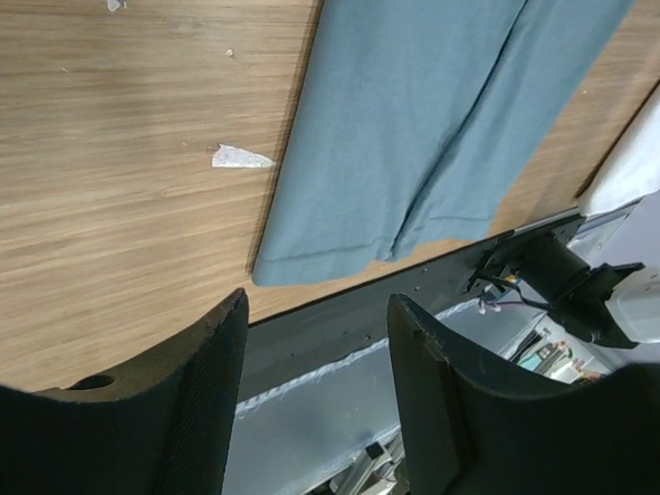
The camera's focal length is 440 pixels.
Estimate the camera's range to the surface at 581,3.
27.2 cm
Looking at this photo, what's the depth of the surface at 34,282?
19.6 cm
what is distance of the surface at 67,279 to the camera
20.5 cm
The surface at 226,247 nearer to the lens than the surface at 403,25? (yes/no)
No
If you measured from the camera, would the surface at 47,335 or the surface at 76,140 be closer?
The surface at 76,140
How far are the surface at 403,25 and the surface at 34,282 from each other?
20.5 cm
